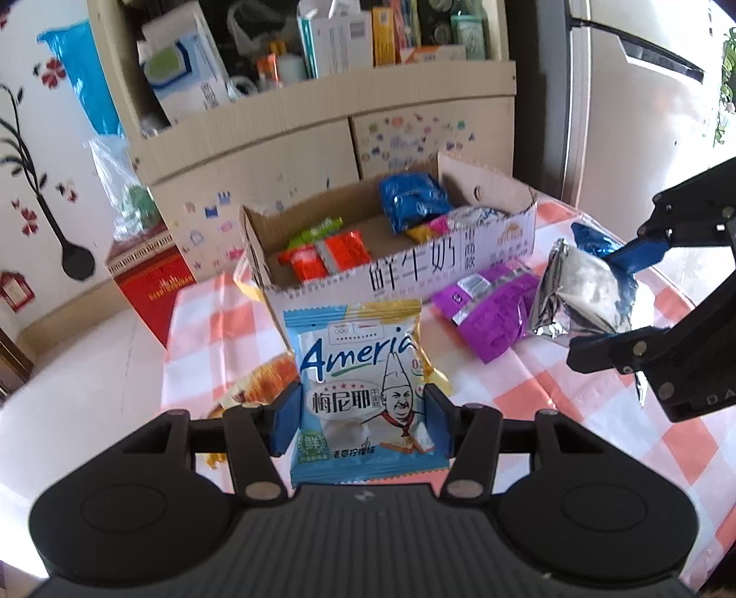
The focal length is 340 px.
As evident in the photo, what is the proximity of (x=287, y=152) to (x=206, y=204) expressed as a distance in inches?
4.73

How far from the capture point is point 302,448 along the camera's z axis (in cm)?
13.5

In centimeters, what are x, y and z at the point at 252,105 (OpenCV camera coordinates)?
(-12.8, -23.3, 32.9)

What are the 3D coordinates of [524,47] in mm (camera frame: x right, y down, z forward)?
(271, -441, 404)

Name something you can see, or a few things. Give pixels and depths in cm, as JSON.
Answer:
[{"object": "blue bag", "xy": [594, 244], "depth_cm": 26.8}, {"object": "red box", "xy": [152, 285], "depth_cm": 59.7}, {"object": "purple packet", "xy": [488, 313], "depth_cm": 27.6}, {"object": "cream cabinet", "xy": [322, 129], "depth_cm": 37.7}, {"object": "croissant bag", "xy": [262, 382], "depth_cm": 23.6}, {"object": "open cardboard box", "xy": [405, 272], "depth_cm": 29.2}]

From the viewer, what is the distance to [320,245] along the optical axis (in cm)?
34.0

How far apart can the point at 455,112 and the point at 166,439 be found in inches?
19.26

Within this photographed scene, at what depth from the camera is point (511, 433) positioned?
0.089 metres

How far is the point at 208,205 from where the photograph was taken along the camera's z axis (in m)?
0.389

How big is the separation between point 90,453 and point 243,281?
67.1cm

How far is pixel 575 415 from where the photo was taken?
0.713ft

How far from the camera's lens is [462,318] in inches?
11.48

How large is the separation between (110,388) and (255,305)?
0.642 meters

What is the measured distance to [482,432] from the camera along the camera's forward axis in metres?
0.083

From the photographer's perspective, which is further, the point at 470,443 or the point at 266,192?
the point at 266,192

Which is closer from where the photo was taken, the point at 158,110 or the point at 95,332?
the point at 158,110

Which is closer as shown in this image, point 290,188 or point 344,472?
point 344,472

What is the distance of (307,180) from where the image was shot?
1.357ft
